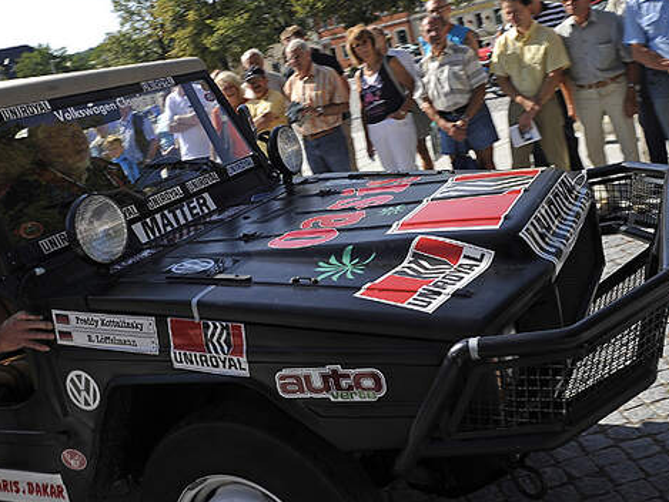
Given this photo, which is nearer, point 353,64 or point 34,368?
point 34,368

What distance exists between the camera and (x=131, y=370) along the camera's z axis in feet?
8.78

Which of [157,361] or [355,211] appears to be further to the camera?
[355,211]

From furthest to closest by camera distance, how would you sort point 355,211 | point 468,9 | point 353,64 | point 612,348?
point 468,9, point 353,64, point 355,211, point 612,348

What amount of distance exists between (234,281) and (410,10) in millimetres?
54331

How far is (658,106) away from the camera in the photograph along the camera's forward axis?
682 centimetres

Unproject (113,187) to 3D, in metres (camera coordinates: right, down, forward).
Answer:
(-0.96, -0.27, 3.47)

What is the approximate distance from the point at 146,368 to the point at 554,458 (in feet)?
6.61

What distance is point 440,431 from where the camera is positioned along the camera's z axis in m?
2.30

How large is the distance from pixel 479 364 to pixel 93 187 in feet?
6.37

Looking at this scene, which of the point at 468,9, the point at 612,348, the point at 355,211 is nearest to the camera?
the point at 612,348

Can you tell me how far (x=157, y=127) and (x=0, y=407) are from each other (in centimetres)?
143

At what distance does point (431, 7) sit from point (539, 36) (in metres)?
1.18

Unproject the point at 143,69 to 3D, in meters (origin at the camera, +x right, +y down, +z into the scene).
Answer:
(-0.92, -0.88, 3.86)

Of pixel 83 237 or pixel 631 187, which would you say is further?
pixel 631 187

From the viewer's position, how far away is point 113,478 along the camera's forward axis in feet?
9.73

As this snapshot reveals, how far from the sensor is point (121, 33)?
194 feet

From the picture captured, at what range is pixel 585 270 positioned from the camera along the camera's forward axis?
3.43 metres

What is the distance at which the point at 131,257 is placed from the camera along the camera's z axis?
3109mm

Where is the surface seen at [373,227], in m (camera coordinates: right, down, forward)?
(0.14, -0.09, 3.03)

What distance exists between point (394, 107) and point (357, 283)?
5.07 m

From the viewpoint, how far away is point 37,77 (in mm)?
3591

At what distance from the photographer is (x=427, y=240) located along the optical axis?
9.12ft
